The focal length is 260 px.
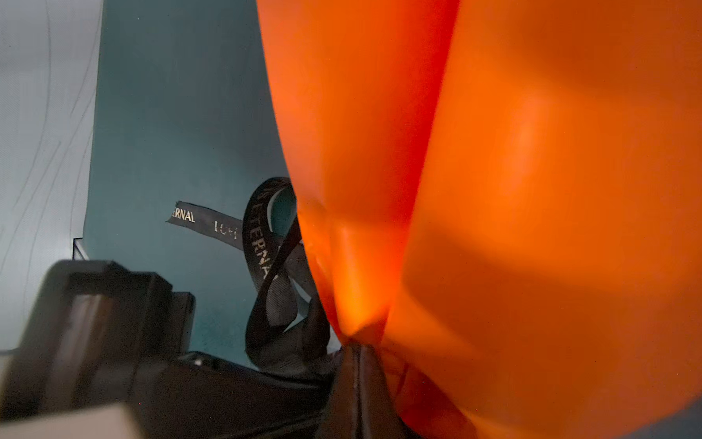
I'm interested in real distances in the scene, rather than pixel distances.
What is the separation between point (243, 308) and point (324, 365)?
165 mm

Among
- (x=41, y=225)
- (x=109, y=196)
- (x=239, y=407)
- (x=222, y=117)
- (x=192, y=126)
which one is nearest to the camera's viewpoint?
(x=239, y=407)

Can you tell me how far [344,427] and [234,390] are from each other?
0.04m

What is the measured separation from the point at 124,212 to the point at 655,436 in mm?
544

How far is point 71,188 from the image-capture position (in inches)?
18.74

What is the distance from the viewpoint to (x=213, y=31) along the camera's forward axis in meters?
0.25

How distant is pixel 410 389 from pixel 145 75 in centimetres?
43.8

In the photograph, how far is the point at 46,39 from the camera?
0.39 meters

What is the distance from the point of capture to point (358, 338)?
9.2cm

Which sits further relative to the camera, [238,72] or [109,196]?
[109,196]

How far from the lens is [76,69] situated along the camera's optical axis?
0.42 metres

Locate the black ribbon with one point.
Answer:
[269, 259]

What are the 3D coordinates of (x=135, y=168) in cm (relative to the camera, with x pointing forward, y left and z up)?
(36.2, 29.6, 6.6)

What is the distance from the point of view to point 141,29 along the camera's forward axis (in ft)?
1.10

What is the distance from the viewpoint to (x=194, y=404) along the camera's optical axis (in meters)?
0.08

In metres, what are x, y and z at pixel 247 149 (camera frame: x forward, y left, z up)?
(0.231, 0.091, 0.058)

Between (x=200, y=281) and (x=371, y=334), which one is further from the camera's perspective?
(x=200, y=281)

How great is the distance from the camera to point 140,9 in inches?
13.24
